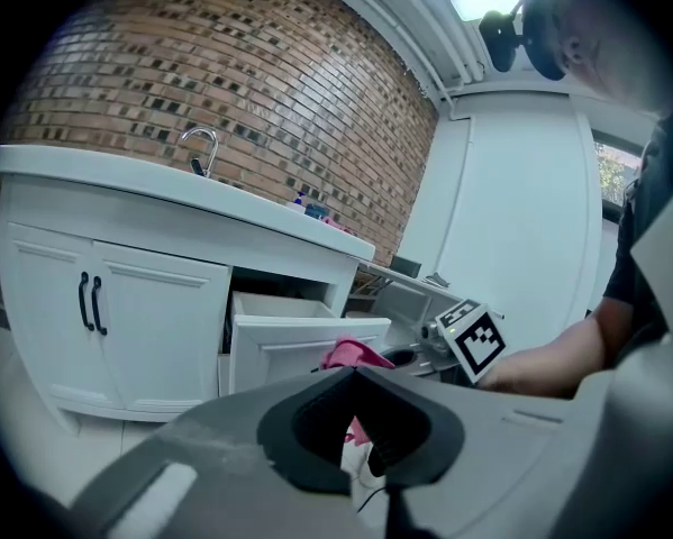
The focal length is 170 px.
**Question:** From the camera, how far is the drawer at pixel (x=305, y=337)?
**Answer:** Relative to the camera, the drawer at pixel (x=305, y=337) sits at a depth of 223mm.

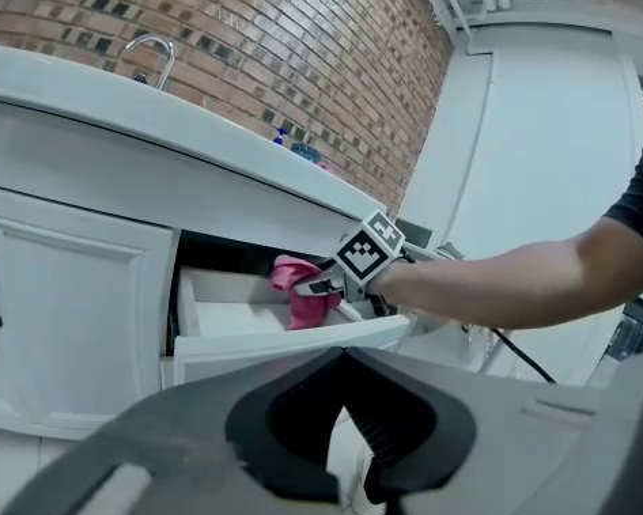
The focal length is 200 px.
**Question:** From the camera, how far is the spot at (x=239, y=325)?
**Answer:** Relative to the camera, the spot at (x=239, y=325) sits at a depth of 320mm.

